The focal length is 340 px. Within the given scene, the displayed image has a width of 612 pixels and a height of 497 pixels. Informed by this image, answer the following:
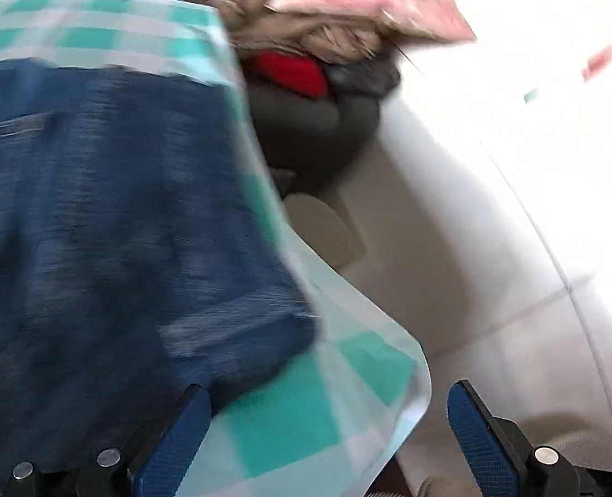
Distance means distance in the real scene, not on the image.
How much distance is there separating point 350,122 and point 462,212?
369 mm

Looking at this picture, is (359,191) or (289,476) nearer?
(289,476)

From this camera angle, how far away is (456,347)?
76.1cm

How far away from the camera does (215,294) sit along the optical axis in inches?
5.11

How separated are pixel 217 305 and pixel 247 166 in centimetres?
12.7

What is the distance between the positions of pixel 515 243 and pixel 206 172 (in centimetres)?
71.1

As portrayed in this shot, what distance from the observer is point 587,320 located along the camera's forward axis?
520 mm

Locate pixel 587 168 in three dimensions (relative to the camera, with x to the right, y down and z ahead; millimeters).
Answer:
(580, -198, 519)

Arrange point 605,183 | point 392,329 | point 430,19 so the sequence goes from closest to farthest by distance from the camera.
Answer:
1. point 392,329
2. point 605,183
3. point 430,19

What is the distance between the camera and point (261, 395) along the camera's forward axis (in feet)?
0.485

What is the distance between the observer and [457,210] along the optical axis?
76.8 centimetres

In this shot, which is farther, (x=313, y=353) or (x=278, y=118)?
(x=278, y=118)

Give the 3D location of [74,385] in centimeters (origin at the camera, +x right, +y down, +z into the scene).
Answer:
(-8.1, 4.2, 8.9)

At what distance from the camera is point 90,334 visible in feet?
0.331

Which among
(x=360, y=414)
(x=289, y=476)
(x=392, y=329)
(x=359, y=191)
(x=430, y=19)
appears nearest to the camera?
(x=289, y=476)

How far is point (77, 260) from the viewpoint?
11.1cm

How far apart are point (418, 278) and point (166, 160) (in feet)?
2.610

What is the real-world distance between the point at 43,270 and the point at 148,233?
4.8 centimetres

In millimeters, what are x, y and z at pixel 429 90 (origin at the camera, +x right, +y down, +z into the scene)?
(321, -442, 809)

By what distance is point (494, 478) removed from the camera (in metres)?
0.061

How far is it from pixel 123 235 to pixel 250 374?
0.077m

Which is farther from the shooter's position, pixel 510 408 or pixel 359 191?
pixel 359 191

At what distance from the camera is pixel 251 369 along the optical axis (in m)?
0.119
